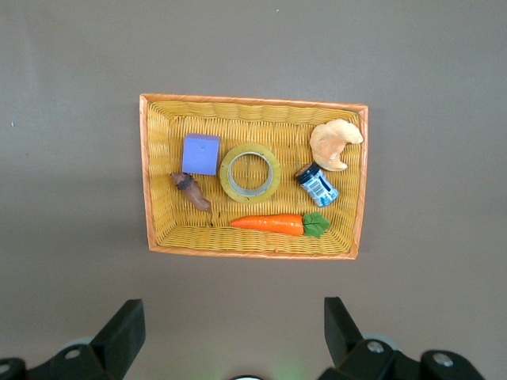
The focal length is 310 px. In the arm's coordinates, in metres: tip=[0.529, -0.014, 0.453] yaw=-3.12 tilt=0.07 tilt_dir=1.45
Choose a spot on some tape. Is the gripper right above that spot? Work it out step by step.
Tape: at (245, 195)
Where the gripper would land: (249, 179)
Gap right in the image ≈ -0.007 m
Gap up in the image ≈ -0.025 m
Image right, in the arm's axes = (cos(yaw), sin(yaw)) = (cos(-3.12), sin(-3.12)) = (-1.000, -0.022)
Image up, in the arm's axes = (-sin(yaw), cos(yaw)) = (0.022, -1.000)
Move = gap right × image right + gap up × image up = -0.007 × (-1.000, -0.022) + (-0.025) × (0.022, -1.000) = (0.006, 0.025) m
Target = tip + move = (0.529, -0.014) + (0.006, 0.025) = (0.535, 0.011) m
Distance to move = √(0.006² + 0.025²) = 0.026 m
Lined up (within 0.02 m)? 0.026 ≥ 0.02, so no
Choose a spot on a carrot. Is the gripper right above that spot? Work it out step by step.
Carrot: at (312, 225)
Where the gripper would land: (249, 179)
Gap right in the image ≈ 0.117 m
Gap up in the image ≈ -0.083 m
Image right, in the arm's axes = (cos(yaw), sin(yaw)) = (cos(-3.12), sin(-3.12)) = (-1.000, -0.022)
Image up, in the arm's axes = (-sin(yaw), cos(yaw)) = (0.022, -1.000)
Move = gap right × image right + gap up × image up = 0.117 × (-1.000, -0.022) + (-0.083) × (0.022, -1.000) = (-0.119, 0.080) m
Target = tip + move = (0.529, -0.014) + (-0.119, 0.080) = (0.410, 0.066) m
Distance to move = √((-0.119)² + 0.080²) = 0.143 m
Lined up (within 0.02 m)? 0.143 ≥ 0.02, so no
